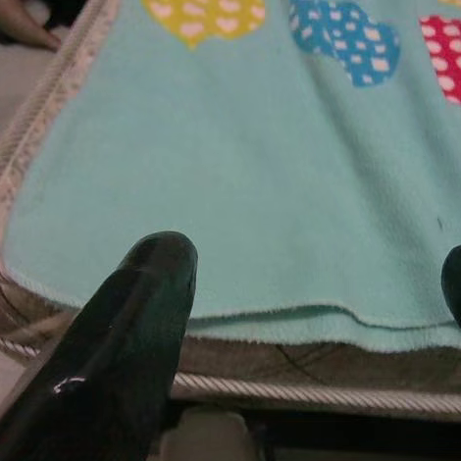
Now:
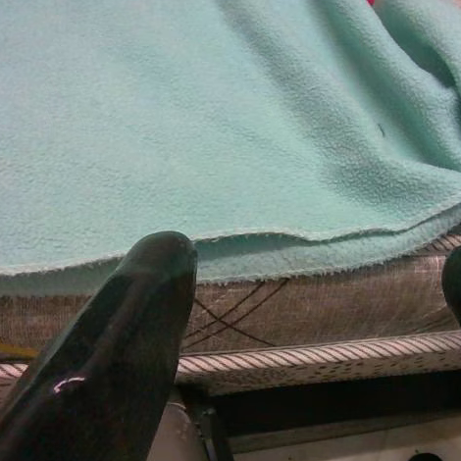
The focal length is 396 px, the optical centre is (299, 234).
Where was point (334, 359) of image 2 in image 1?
[373, 404]
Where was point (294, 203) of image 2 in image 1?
[360, 283]
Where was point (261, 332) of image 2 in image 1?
[320, 374]
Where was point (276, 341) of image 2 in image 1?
[330, 383]
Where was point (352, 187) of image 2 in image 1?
[407, 274]
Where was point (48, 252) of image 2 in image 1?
hidden
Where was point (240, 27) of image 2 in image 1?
[332, 120]
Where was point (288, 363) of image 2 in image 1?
[336, 401]
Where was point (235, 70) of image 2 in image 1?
[325, 160]
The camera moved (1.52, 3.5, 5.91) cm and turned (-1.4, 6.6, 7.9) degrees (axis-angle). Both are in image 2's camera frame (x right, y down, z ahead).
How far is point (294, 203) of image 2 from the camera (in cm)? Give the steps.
In image 1: (360, 283)
Lens distortion: small
Corrected for the turn = (360, 283) rotated by (1.4, -6.6, -7.9) degrees = (319, 267)
Shift in y = 267 − 203 = 64 px
Pixels from centre = 267 − 234 = 33 px
Depth = (focal length × move down − pixels from centre × move ahead) ÷ shift = (396 × 3.5 − 33 × 5.91) ÷ 64 = (1386 − 195.03) ÷ 64 = 1190.97 ÷ 64 = 18.6 cm
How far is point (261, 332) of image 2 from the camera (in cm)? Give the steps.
In image 1: (320, 374)
Lens distortion: small
Corrected for the turn = (320, 374) rotated by (1.4, -6.6, -7.9) degrees = (293, 362)
Shift in x = 293 − 261 = 32 px
Pixels from centre = 293 − 299 = -6 px
Depth = (focal length × move right − pixels from centre × move ahead) ÷ shift = (396 × 1.52 − (-6) × 5.91) ÷ 32 = (601.92 − (-35.46)) ÷ 32 = 637.38 ÷ 32 = 19.9 cm
